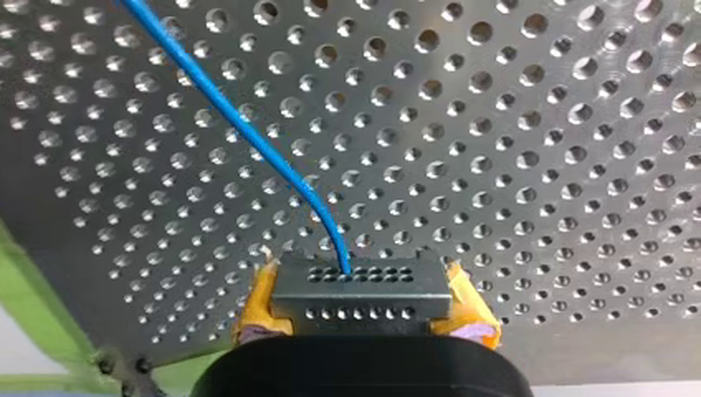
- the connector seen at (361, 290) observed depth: 5 inches
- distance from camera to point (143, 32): 8 inches
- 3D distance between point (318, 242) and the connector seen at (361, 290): 6 inches
